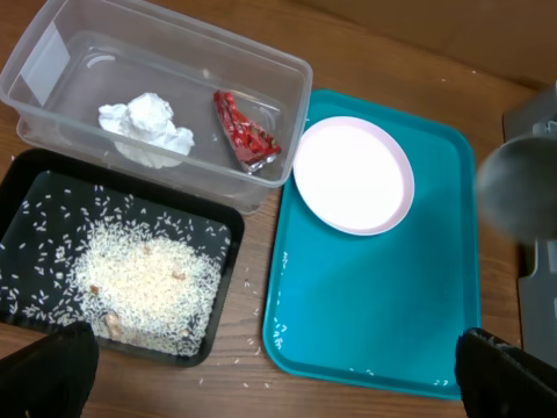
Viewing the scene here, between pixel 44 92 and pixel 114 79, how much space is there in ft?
0.31

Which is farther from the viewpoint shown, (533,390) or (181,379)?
(181,379)

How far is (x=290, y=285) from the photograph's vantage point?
0.48m

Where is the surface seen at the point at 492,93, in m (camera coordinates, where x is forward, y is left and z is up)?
(0.701, -0.401, 0.216)

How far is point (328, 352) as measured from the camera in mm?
468

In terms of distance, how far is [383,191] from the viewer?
561 millimetres

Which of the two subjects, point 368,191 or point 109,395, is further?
point 368,191

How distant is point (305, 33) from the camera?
0.63 m

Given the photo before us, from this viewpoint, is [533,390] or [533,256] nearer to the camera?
[533,390]

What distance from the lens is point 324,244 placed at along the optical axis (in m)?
0.51

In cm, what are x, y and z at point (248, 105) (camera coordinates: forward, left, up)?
(55.2, 4.3, 15.2)

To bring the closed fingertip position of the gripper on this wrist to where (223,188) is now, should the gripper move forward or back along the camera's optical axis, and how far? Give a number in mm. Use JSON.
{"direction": "forward", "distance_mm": 362}

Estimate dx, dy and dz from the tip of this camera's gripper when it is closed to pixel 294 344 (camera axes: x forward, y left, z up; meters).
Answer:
(0.365, -0.020, -0.131)

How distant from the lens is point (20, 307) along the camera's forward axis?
1.313 ft

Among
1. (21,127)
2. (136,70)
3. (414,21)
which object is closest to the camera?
(21,127)

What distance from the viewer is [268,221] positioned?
0.51m

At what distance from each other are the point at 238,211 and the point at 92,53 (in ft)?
0.99

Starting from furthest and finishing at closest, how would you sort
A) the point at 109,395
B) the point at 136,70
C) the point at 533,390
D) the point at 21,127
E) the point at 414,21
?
the point at 414,21, the point at 136,70, the point at 21,127, the point at 109,395, the point at 533,390

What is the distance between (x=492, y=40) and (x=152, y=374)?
2.430ft

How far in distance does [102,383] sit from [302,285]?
0.25 meters

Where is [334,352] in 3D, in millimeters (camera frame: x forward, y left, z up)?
(469, -70, -179)

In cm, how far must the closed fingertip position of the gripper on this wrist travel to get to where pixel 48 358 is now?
5.0

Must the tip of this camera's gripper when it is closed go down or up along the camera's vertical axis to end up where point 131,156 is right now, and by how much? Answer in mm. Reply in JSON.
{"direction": "up", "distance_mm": 95}

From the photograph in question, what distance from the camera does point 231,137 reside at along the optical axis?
507 millimetres

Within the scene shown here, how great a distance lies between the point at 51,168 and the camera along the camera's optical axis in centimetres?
45.1

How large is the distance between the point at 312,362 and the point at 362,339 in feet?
0.24

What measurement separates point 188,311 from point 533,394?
0.41 m
